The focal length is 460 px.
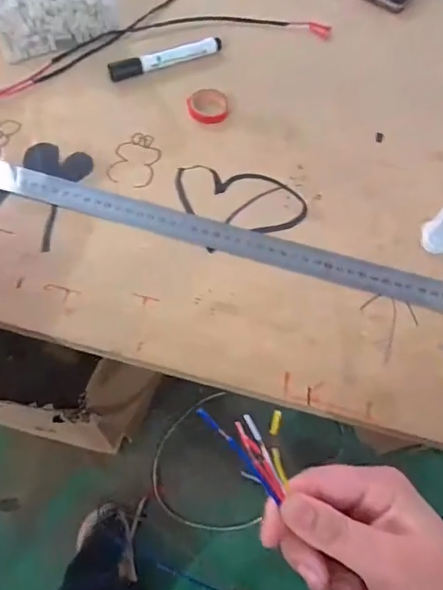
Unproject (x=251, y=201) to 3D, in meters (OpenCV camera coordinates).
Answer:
(0.027, -0.086, 0.421)

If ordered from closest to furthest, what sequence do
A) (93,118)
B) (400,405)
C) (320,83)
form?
1. (400,405)
2. (93,118)
3. (320,83)

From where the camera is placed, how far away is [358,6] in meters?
0.57

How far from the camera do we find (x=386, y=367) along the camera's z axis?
0.37 meters

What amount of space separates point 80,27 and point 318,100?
0.27 metres

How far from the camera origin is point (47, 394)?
847 millimetres

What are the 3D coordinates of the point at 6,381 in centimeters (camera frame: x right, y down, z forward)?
(-38.1, 15.3, 81.9)

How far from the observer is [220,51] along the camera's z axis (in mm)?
497

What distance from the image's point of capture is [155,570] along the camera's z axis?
3.067ft

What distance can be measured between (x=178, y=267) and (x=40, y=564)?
845 mm

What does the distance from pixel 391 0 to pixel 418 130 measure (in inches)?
8.88

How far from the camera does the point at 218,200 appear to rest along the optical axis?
0.42m

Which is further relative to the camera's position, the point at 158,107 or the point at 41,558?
the point at 41,558

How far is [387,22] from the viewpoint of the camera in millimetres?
558

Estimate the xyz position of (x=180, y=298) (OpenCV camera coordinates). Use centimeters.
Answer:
(-3.3, 0.2, 37.5)

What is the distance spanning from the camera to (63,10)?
44.9cm

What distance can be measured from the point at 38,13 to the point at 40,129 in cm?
12.4

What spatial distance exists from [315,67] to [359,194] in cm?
18.3

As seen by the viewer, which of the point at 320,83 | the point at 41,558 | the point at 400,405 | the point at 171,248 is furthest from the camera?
the point at 41,558

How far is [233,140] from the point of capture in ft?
1.47

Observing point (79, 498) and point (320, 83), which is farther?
point (79, 498)

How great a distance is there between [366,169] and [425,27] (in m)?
0.26

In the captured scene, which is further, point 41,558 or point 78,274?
point 41,558
